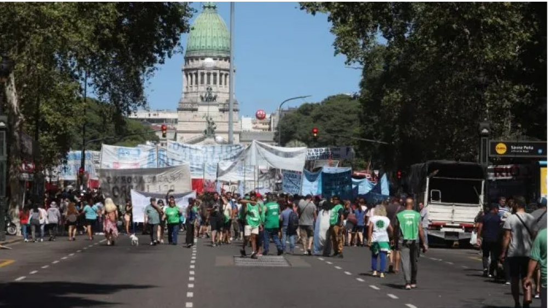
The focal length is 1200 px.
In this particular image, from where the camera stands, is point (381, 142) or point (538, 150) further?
point (381, 142)

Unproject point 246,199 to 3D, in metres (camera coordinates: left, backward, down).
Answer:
(0.69, -30.17, 1.15)

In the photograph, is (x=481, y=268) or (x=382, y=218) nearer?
(x=382, y=218)

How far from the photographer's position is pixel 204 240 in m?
40.6

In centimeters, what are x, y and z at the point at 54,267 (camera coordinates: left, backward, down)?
(453, -2486, 234)

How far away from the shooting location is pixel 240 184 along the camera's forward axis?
62688 mm

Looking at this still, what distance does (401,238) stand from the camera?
2119 cm

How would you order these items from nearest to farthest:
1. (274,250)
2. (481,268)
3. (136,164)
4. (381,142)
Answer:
(481,268) → (274,250) → (136,164) → (381,142)

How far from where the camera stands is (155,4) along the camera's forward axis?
47.4 m

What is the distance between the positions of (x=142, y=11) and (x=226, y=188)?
93.3 feet

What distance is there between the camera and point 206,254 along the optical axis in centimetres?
3033

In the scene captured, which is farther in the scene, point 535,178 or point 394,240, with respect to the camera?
point 535,178

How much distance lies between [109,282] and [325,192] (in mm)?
31907

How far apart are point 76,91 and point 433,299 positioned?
3390 cm

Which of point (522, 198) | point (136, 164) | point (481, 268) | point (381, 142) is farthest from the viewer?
point (381, 142)

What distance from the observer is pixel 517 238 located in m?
16.3

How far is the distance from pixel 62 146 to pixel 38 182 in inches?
229

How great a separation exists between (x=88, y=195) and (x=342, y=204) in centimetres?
1318

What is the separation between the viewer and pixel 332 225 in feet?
97.9

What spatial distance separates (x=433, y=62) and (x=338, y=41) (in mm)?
4002

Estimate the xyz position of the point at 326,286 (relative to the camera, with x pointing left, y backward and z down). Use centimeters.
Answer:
(-89, -2028, 224)

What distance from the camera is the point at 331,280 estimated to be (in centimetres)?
2197

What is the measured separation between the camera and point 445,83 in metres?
45.0
